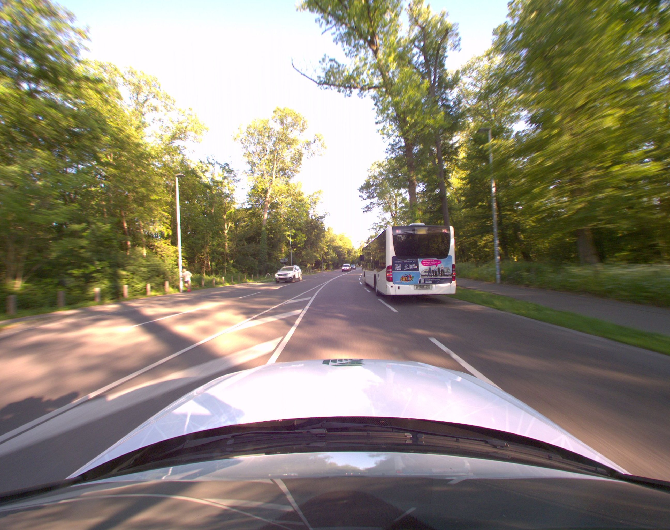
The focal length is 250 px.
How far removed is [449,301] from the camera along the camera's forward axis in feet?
32.6

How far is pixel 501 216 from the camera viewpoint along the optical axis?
21.2 metres

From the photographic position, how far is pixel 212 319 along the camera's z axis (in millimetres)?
7676

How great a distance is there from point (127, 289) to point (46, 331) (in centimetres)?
923

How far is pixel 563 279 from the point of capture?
990 cm

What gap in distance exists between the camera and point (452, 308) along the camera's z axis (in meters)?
8.32

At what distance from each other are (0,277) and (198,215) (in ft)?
76.1

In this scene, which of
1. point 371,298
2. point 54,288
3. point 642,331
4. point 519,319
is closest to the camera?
point 642,331

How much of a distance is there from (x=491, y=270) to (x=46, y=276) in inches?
982

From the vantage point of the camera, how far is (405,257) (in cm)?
831

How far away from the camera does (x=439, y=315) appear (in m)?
7.38

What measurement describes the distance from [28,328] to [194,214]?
96.8 feet

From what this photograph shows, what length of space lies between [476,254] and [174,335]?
136ft

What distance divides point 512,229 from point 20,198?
97.3ft

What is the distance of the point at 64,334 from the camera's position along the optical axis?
21.0ft

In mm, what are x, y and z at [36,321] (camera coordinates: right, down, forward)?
(-10374, 1958, 8581)

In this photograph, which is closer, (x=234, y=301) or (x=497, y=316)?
(x=497, y=316)

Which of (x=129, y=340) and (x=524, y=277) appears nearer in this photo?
(x=129, y=340)

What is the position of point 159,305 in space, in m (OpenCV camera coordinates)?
(-8.22, 1.88, 11.43)

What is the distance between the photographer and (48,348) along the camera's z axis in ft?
17.0

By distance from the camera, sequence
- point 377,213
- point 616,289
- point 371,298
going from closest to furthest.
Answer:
point 616,289, point 371,298, point 377,213

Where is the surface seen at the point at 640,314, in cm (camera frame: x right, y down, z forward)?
(728, 121, 606)

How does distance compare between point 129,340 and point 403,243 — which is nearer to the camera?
point 129,340
